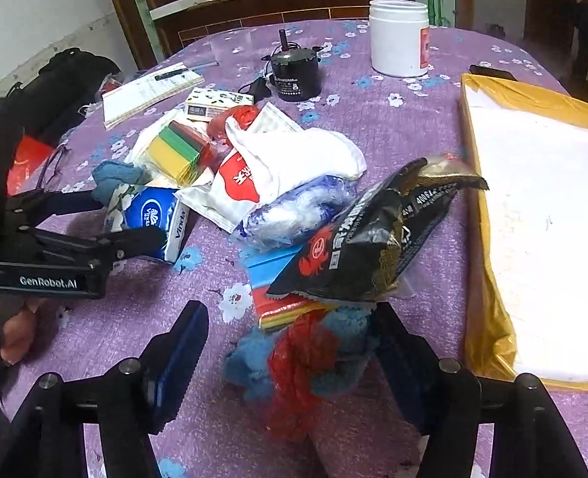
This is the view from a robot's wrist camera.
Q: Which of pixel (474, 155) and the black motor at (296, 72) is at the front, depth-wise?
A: pixel (474, 155)
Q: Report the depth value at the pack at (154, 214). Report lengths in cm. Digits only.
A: 19.5
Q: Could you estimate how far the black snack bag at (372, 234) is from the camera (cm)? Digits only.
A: 12.2
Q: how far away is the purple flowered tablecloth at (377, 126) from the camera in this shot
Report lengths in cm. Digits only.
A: 27.6
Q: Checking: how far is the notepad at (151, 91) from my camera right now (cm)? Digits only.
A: 45.7
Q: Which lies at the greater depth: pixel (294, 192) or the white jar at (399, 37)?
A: white jar at (399, 37)
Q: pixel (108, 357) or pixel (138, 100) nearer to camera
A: pixel (108, 357)
